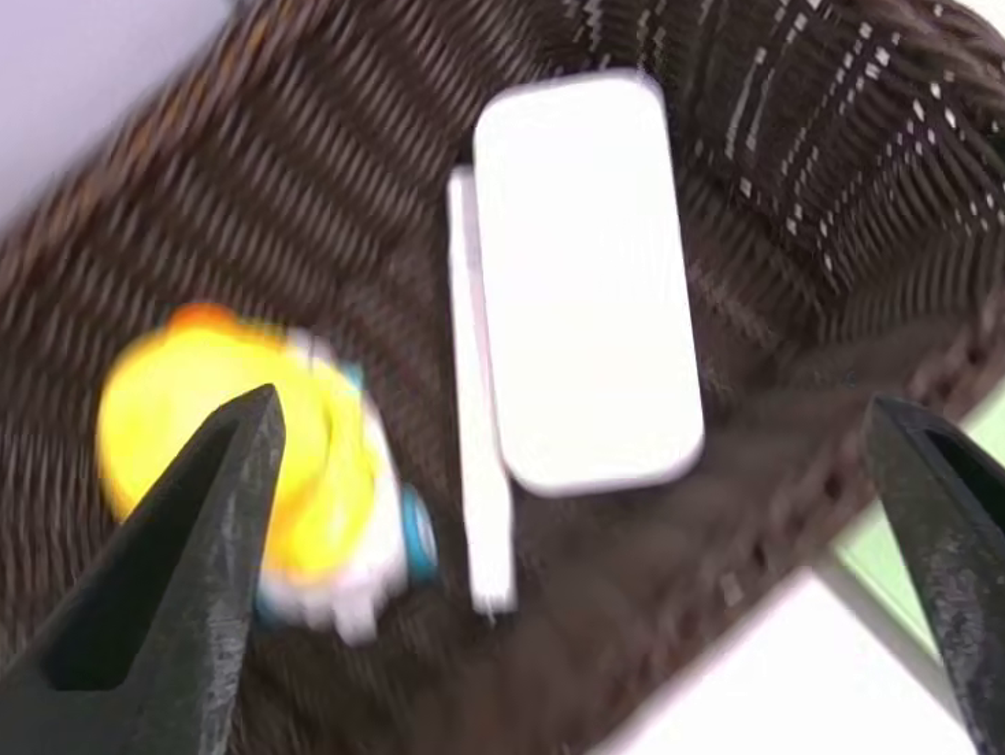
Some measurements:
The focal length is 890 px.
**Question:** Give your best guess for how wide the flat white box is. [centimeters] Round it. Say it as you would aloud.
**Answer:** Six centimetres

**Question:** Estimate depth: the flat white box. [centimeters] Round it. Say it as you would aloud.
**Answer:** Twenty-seven centimetres

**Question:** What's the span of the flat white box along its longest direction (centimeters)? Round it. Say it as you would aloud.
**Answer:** Thirteen centimetres

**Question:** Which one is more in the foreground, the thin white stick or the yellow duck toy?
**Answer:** The yellow duck toy

